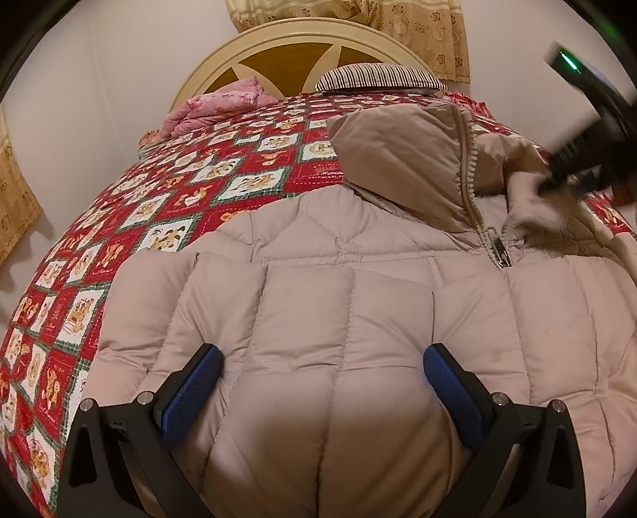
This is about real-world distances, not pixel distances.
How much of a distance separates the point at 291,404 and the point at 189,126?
4.165 feet

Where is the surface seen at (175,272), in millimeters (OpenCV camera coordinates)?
(-91, 0, 134)

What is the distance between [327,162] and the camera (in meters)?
0.31

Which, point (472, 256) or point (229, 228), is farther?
point (229, 228)

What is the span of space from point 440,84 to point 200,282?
1532 mm

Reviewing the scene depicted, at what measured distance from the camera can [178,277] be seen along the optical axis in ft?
0.44

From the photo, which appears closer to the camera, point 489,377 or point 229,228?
point 489,377

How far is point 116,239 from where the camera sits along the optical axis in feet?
0.89

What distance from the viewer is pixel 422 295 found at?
12.2 centimetres

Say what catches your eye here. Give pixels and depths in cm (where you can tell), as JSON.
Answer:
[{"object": "headboard", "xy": [295, 44]}, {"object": "pink blanket", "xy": [223, 104], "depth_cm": 88.2}, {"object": "jacket", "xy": [350, 319], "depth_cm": 11.7}, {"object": "striped pillow", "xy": [378, 78], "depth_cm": 90.1}, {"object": "quilt", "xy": [167, 207], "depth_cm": 30.0}]

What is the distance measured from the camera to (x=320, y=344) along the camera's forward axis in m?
0.11

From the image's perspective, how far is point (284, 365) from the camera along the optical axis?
0.330ft

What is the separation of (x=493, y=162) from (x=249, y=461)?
276mm

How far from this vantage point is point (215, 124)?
85.6 cm

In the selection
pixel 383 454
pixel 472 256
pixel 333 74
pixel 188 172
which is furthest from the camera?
pixel 333 74

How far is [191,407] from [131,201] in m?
0.51

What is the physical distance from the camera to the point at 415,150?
13.5 cm

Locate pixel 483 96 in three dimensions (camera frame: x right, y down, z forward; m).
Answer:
(1.062, -1.161, 1.025)
